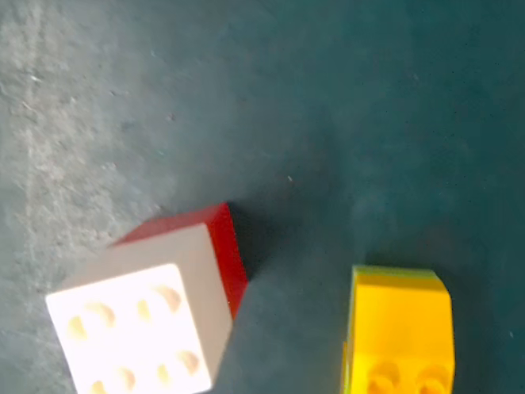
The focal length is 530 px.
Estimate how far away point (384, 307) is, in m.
0.176
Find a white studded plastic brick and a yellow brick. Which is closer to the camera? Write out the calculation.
White studded plastic brick: pixel (140, 315), depth ≈ 12.6 cm
Yellow brick: pixel (400, 300), depth ≈ 17.7 cm
Compare the depths: 12.6 < 17.7
Answer: white studded plastic brick
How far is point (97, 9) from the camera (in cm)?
19.3
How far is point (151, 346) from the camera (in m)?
0.130
